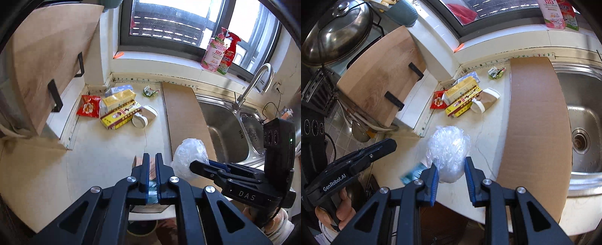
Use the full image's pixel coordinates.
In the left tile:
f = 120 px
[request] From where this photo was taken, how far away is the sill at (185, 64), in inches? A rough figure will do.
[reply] 20 inches.
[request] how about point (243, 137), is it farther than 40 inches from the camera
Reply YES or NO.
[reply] NO.
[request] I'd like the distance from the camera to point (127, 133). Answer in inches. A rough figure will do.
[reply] 15 inches.
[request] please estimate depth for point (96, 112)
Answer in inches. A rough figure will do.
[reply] 15 inches.
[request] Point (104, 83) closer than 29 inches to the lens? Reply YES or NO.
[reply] YES.
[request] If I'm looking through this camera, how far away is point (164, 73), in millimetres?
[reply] 519 millimetres.
